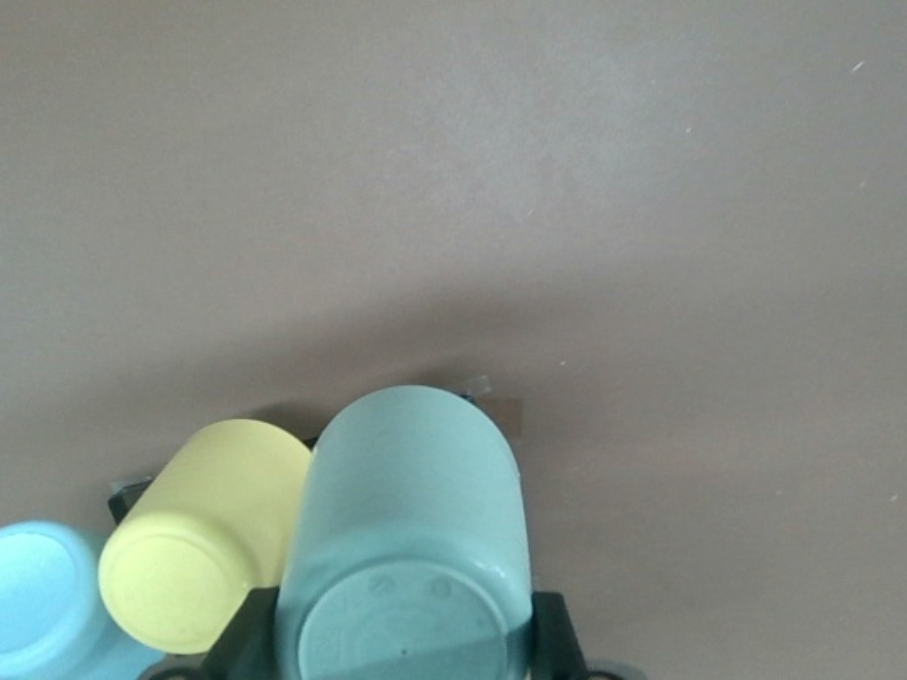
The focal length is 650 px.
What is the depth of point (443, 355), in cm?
36.5
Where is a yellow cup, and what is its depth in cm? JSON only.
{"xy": [199, 556], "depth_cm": 22.3}
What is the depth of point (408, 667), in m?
0.135
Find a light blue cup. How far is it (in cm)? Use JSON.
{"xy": [17, 606], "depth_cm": 24.1}
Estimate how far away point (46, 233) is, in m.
0.356
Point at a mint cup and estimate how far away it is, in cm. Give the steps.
Position in the image: (401, 569)
Endpoints: (288, 559), (531, 582)
Span in the image = sqrt((531 - 288)^2 + (582 - 559)^2) = 244 px
True span ≈ 5.3 cm
Distance = focal length * true span / span in the image = 650 * 5.3 / 244 = 14.1 cm
